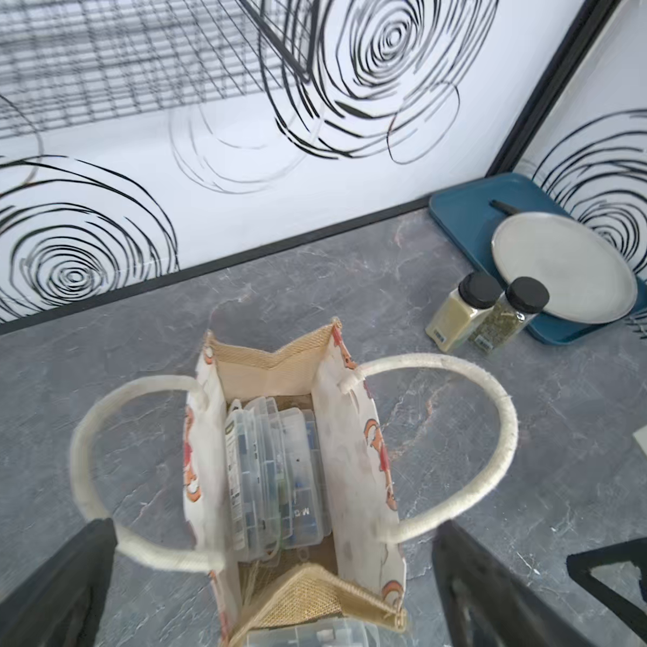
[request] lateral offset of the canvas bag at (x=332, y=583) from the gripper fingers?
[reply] Roughly 38 mm right.
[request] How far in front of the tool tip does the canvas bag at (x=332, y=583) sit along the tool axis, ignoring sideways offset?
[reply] Roughly 77 mm ahead of the tips.
